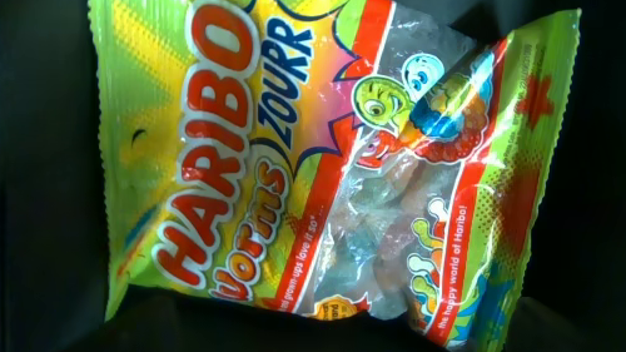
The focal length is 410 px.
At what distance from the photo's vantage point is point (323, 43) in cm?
12.6

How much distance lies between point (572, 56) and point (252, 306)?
15.0cm

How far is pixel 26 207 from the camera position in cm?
9.9

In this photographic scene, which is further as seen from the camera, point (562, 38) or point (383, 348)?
point (383, 348)

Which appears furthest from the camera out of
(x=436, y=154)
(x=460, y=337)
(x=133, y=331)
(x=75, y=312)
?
(x=460, y=337)

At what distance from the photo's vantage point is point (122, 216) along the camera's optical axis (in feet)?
0.467

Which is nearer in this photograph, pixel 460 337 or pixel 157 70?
pixel 157 70

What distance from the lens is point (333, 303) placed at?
0.532ft

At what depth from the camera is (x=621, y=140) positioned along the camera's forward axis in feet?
0.428

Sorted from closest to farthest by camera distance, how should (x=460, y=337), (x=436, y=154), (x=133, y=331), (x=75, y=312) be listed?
(x=133, y=331) → (x=75, y=312) → (x=436, y=154) → (x=460, y=337)

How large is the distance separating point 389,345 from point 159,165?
0.121 metres

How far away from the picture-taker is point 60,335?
0.398 ft

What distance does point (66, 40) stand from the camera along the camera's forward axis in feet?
0.335

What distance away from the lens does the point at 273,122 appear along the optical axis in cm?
13.5

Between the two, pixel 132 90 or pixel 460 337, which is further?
pixel 460 337

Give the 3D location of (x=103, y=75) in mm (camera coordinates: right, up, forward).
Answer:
(-59, 28, 118)

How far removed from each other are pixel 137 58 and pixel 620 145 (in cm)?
15.9

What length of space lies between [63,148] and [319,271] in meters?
0.092

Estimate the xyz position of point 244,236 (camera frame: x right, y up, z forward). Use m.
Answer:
(-0.025, -0.022, 0.154)

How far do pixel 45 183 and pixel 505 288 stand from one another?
0.520 feet

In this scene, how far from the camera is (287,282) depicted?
155mm

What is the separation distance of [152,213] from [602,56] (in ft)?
0.574

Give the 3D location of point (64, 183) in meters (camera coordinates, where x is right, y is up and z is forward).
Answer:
(-0.066, -0.002, 0.112)
